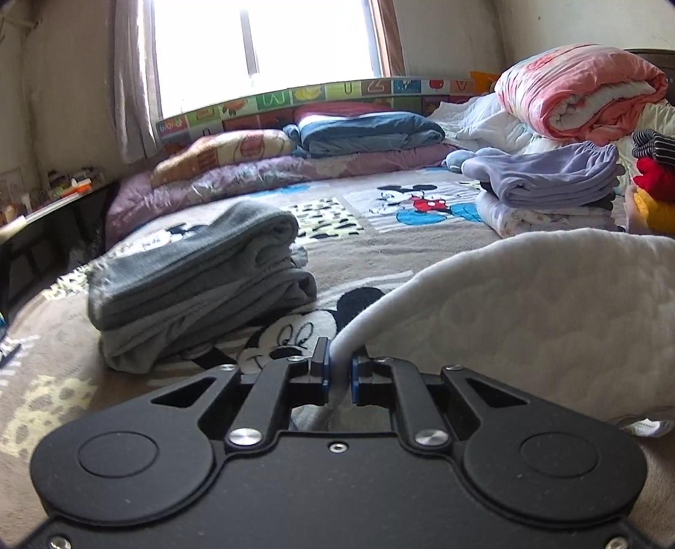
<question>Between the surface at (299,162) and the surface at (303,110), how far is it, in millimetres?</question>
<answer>Somewhere around 455 millimetres.</answer>
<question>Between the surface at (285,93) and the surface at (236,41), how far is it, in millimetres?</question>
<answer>Somewhere around 450 millimetres.</answer>
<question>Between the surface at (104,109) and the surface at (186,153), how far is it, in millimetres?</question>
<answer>Somewhere around 670 millimetres.</answer>
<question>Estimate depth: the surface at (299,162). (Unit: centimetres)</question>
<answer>103.4 centimetres.</answer>
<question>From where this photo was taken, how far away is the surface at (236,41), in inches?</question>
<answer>It's roughly 48.5 inches from the lens.</answer>
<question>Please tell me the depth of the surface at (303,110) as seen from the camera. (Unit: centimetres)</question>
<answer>130.6 centimetres from the camera.</answer>
